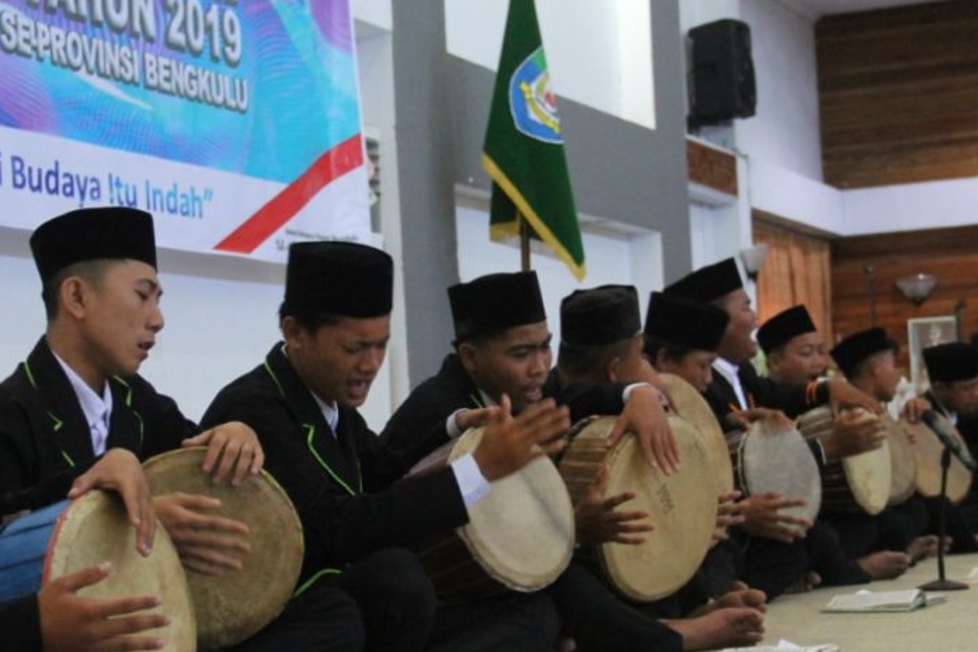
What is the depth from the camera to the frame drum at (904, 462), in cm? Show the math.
Edge pixels: (902, 421), (903, 503)
Actual span across the view ≈ 32.6 cm
Span in pixels = √((903 − 902)² + (503 − 421)²) = 82 px
Focal length ≈ 1720 px
Distance = focal length × actual span / span in pixels = 1720 × 32.6 / 82 = 683.8 cm
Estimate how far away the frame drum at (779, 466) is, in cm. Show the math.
Edge pixels: (787, 420), (787, 515)
Actual span across the view ≈ 30.5 cm
Span in pixels = 515 − 420 = 95 px
Distance = focal length × actual span / span in pixels = 1720 × 30.5 / 95 = 552.2 cm
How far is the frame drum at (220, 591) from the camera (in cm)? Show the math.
Edge pixels: (183, 447), (245, 641)
Actual span across the view ≈ 38.6 cm
Span in pixels = √((245 − 183)² + (641 − 447)²) = 204 px
Distance = focal length × actual span / span in pixels = 1720 × 38.6 / 204 = 325.5 cm
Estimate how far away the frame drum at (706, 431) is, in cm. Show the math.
Edge pixels: (666, 373), (734, 490)
Actual span across the view ≈ 39.9 cm
Span in pixels = √((734 − 666)² + (490 − 373)²) = 135 px
Distance = focal length × actual span / span in pixels = 1720 × 39.9 / 135 = 508.4 cm
